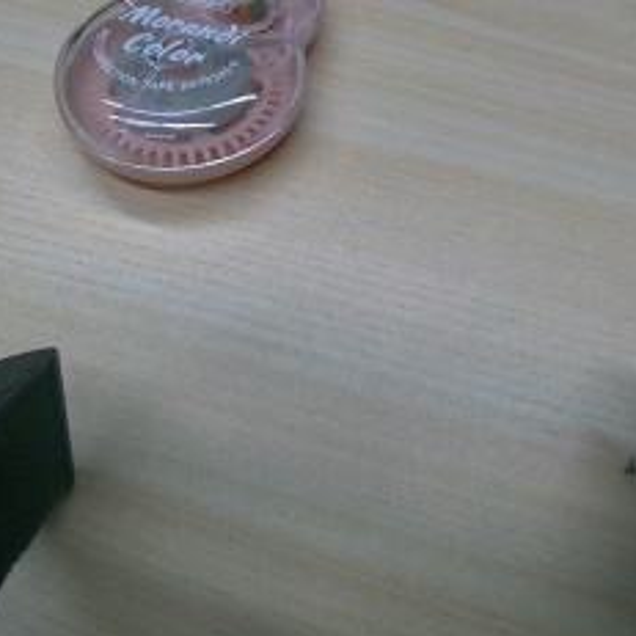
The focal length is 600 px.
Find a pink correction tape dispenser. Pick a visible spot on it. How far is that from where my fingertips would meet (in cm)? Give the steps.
Where the fingertips would meet: at (352, 364), depth ≈ 11.2 cm
Pink correction tape dispenser: at (183, 70), depth ≈ 12.1 cm
Forward = object depth - fingertip depth = 12.1 - 11.2 = 0.9 cm
Right of the fingertips ≈ -3.4 cm
Down from the fingertips ≈ -5.9 cm
Distance = √(forward² + right² + down²) = √(0.9² + (-3.4)² + (-5.9)²) = 6.9 cm
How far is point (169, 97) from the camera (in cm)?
12.0
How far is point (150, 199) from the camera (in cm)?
12.2
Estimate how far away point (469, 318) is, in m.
0.109
